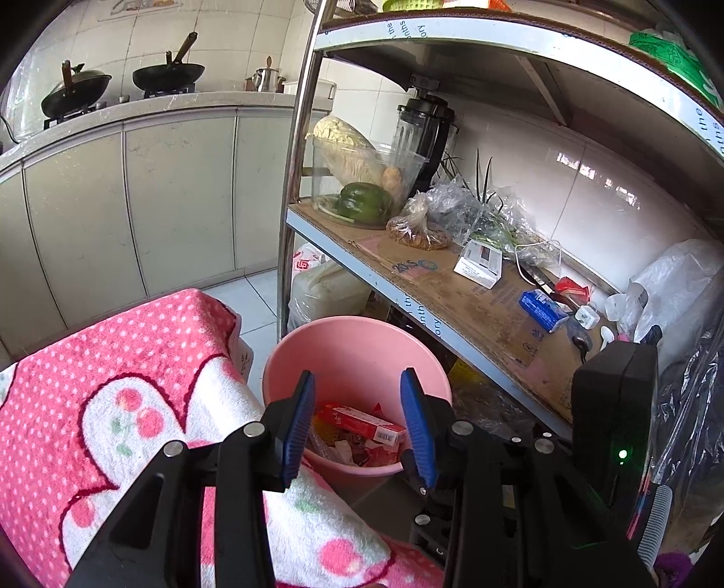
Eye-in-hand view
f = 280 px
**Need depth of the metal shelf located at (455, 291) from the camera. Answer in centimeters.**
37.7cm

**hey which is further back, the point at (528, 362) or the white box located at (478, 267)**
The white box located at (478, 267)

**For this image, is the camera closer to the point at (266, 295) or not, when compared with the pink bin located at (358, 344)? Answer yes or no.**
No

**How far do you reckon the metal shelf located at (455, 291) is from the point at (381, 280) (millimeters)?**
114mm

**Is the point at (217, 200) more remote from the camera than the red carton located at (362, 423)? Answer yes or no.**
Yes

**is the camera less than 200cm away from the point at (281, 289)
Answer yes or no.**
Yes

